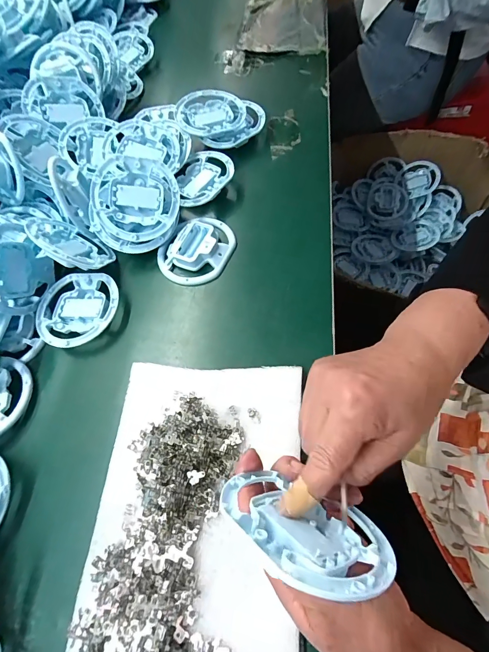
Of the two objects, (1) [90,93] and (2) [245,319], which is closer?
(2) [245,319]

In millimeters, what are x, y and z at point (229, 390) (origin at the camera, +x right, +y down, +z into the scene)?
(-15, 67, 340)

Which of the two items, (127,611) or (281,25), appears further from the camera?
(281,25)

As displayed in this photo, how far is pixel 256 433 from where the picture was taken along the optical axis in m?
0.318

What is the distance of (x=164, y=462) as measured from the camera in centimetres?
30.8

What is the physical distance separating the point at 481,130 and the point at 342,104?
0.361 m

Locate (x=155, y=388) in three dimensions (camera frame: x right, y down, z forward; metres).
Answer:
(-0.097, 0.068, 0.358)

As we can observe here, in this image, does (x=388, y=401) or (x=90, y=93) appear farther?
(x=90, y=93)

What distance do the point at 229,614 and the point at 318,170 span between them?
51.5cm

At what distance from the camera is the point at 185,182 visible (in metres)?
0.489

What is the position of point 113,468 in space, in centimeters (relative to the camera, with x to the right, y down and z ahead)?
(-13.0, 14.2, 32.9)

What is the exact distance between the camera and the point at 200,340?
0.381m

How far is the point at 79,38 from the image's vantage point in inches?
20.83

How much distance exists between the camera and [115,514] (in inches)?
12.09

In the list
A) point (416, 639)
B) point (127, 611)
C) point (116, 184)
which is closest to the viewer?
point (416, 639)

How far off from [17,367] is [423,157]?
0.992 metres

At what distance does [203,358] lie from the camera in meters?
0.368

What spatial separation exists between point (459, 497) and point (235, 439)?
0.769 feet

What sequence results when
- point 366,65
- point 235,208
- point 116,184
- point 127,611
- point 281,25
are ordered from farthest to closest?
point 366,65, point 281,25, point 235,208, point 116,184, point 127,611

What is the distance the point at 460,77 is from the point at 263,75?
17.97 inches

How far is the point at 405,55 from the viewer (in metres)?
0.693

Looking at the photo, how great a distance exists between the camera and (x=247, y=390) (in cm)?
33.8

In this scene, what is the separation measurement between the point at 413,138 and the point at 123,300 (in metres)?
0.821
